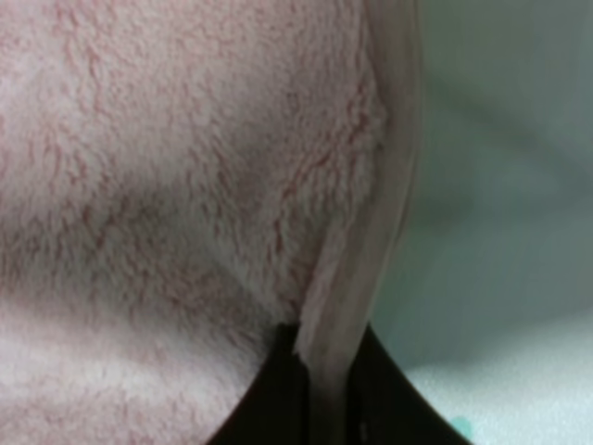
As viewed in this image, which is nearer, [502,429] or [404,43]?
[404,43]

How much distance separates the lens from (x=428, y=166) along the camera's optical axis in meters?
0.10

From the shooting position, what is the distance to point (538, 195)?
10.5cm

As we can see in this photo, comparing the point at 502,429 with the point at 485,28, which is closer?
the point at 485,28

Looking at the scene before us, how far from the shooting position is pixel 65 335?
4.64 inches

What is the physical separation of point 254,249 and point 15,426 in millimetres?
65

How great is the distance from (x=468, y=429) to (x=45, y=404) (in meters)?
0.09

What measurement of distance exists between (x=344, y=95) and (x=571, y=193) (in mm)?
45

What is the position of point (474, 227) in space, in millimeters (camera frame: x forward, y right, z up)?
(108, 34, -2)

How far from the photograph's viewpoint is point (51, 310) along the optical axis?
0.382 feet

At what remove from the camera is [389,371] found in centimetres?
8.7

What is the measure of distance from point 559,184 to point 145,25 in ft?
0.26

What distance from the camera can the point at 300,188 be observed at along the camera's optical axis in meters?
0.10

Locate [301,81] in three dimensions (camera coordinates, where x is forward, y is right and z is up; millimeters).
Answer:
(102, 1, 25)

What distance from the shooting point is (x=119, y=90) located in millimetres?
105

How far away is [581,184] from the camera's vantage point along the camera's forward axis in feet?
0.34

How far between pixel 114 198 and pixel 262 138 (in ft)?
0.10

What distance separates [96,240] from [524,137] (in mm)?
82

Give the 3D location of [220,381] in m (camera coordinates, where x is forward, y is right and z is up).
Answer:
(0.115, -0.015, -0.033)

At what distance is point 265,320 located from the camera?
11.1 centimetres
